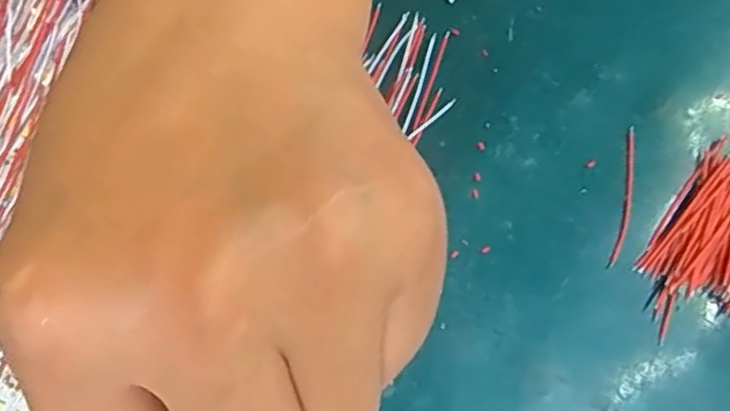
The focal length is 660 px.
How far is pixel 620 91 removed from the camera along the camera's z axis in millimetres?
209

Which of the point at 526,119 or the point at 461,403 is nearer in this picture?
the point at 461,403

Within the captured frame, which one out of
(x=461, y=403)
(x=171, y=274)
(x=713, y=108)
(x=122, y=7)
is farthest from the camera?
(x=713, y=108)

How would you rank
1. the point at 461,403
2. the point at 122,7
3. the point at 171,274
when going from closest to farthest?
the point at 171,274 < the point at 122,7 < the point at 461,403

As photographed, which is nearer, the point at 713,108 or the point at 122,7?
the point at 122,7

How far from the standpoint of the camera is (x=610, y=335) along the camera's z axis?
18.7 cm

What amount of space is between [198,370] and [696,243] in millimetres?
149

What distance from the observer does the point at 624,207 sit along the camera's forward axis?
0.197 m

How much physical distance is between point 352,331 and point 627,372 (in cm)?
10.9

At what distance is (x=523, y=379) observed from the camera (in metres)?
0.183

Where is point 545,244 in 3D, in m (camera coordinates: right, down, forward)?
(0.053, 0.012, 0.194)

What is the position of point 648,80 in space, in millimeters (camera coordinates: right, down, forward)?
(90, -40, 209)

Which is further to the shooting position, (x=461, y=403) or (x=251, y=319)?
(x=461, y=403)

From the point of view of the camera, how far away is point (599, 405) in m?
0.181

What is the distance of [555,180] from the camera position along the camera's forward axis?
0.199 m

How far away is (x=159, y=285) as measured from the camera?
9.7 centimetres

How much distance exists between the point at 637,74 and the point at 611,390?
9.8 centimetres

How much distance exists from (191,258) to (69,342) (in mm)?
23

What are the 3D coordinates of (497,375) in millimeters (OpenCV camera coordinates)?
(37, 47, 184)

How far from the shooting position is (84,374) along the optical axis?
0.338 feet

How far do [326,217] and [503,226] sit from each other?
0.337 ft

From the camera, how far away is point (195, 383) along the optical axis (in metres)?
0.104

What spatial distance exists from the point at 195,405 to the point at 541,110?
0.143 metres
